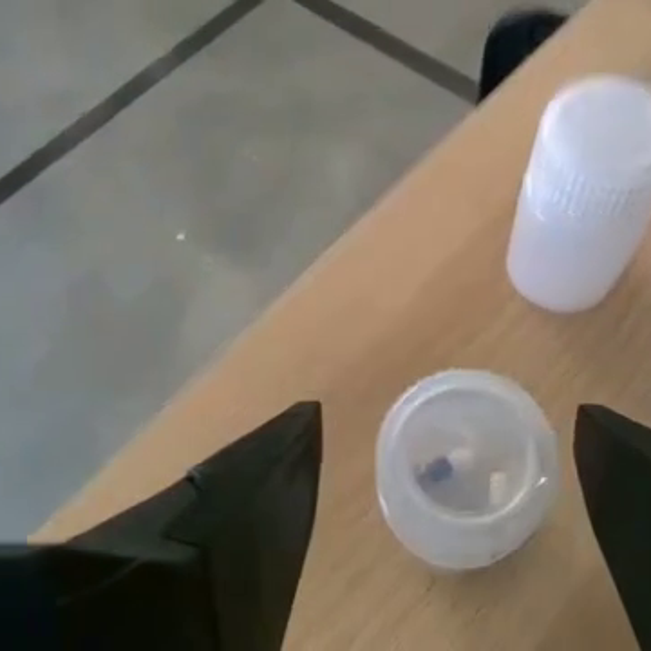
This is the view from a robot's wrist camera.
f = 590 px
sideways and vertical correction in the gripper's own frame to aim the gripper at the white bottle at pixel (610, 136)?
Right: 3.5 centimeters / up: 5.2 centimeters
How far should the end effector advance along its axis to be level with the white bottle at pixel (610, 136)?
Approx. 4.1 centimeters
